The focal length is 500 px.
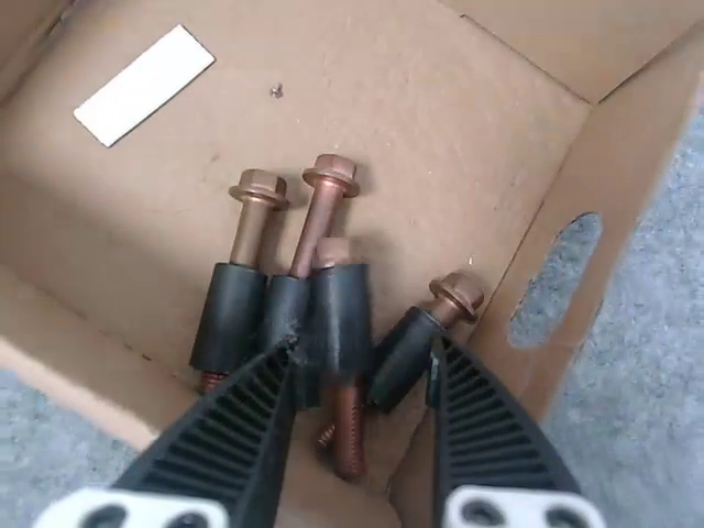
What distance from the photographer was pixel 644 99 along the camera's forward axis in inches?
6.91

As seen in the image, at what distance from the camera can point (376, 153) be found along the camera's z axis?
0.19 metres

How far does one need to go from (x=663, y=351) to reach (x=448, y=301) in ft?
0.33

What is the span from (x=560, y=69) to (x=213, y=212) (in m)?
0.15

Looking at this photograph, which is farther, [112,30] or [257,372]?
[112,30]

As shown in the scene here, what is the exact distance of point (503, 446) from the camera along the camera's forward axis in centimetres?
8.9

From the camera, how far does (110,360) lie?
13.4 cm

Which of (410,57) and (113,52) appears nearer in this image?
(113,52)

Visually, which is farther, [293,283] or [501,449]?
[293,283]

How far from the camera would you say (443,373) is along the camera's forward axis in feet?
0.36

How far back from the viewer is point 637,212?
0.14 metres

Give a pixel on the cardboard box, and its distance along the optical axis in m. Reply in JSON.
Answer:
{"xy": [440, 122], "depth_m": 0.197}

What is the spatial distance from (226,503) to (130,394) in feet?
0.16

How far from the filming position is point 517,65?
0.21m

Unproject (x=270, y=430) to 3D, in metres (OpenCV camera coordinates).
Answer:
(-0.015, 0.033, 0.095)

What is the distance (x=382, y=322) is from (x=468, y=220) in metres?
0.05

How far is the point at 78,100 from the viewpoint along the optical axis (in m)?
0.17

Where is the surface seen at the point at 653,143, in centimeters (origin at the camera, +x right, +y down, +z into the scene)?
(9.4, -3.5, 15.3)
